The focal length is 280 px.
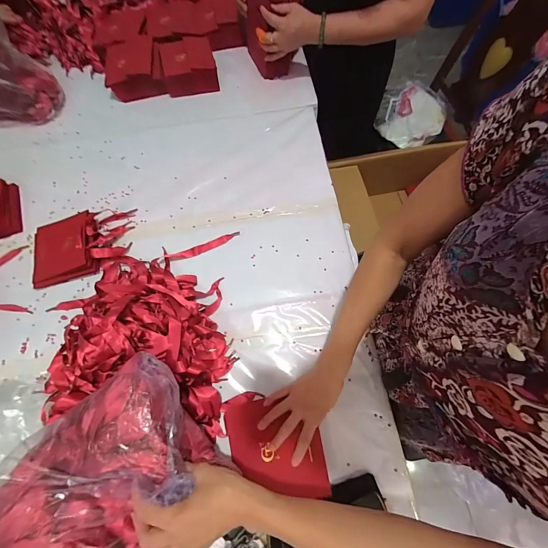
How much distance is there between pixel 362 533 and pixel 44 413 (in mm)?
511

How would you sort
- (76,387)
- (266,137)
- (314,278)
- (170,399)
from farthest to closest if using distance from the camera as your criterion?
(266,137) → (314,278) → (76,387) → (170,399)

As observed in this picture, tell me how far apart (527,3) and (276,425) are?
1.370m

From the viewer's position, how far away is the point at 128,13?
887 millimetres

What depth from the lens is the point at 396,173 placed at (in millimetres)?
1024

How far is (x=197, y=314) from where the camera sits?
550mm

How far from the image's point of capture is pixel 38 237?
0.642 meters

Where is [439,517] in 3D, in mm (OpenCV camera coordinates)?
(602, 885, 1015)

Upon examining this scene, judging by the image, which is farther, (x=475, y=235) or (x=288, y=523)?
(x=288, y=523)

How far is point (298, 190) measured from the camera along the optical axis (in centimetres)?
66.7

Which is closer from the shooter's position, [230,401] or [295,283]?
[230,401]

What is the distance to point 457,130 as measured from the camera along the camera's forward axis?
5.221ft

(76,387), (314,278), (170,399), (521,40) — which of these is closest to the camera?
(170,399)

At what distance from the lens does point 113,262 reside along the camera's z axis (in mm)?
616

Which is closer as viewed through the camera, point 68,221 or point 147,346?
point 147,346

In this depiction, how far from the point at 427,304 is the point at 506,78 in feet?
4.112

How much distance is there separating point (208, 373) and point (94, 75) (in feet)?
3.143

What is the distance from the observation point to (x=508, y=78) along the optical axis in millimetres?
1012

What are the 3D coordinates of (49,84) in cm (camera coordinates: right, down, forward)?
(-61.9, -52.5, 77.0)

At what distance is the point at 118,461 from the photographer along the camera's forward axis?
0.340 m

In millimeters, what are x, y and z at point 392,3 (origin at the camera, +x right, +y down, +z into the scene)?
(260, -596, 614)

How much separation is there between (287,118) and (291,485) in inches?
32.26

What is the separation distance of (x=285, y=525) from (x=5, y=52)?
114.1 cm
